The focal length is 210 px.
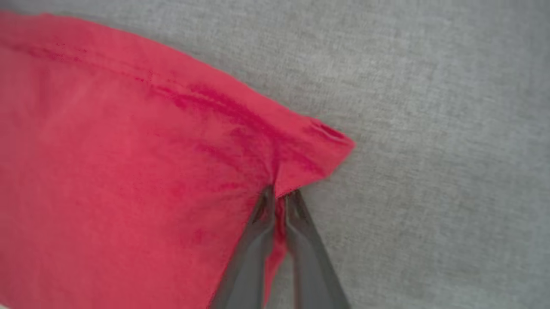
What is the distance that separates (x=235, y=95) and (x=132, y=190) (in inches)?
2.33

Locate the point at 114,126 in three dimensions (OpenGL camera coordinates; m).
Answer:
(-0.068, 0.011, -0.090)

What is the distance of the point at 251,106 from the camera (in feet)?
0.28

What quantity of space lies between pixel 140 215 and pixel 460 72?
0.496ft

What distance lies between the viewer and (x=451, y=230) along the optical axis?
9.0cm

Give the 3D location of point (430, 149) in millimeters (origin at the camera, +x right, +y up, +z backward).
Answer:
(67, 2, -90)

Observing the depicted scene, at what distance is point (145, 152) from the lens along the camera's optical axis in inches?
3.53

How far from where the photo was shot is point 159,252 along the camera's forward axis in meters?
0.09

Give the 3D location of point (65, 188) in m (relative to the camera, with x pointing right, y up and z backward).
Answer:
(-0.091, -0.015, -0.090)

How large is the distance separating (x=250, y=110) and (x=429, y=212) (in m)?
0.09

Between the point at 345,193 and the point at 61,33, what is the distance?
0.14 metres

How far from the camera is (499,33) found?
0.09 m

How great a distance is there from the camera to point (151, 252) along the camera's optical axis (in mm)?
89

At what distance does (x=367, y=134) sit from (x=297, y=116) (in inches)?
1.27

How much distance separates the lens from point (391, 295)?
0.09 metres

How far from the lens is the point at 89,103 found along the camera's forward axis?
0.297 ft

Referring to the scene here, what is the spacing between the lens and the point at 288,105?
92 millimetres

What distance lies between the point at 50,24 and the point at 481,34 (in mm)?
192
